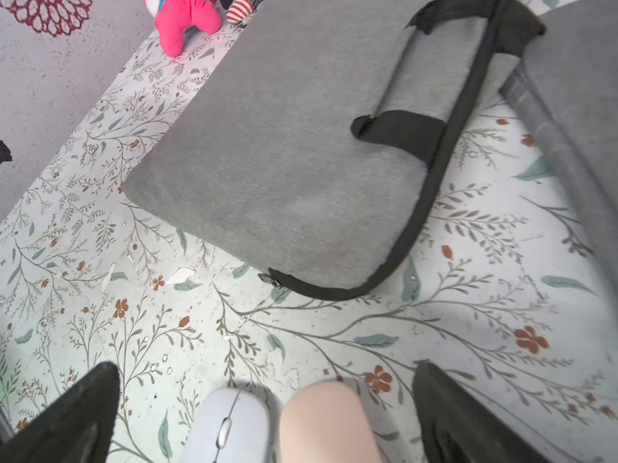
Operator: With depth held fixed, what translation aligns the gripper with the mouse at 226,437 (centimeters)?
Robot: left: 2.6; down: 11.7
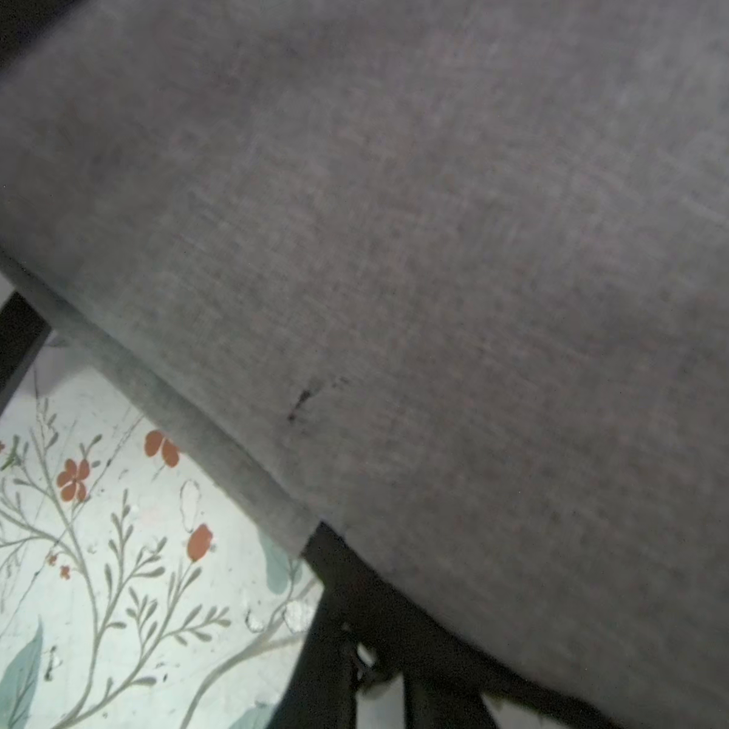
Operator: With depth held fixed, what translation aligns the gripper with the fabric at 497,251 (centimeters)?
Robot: right: 2.0; up: 7.1
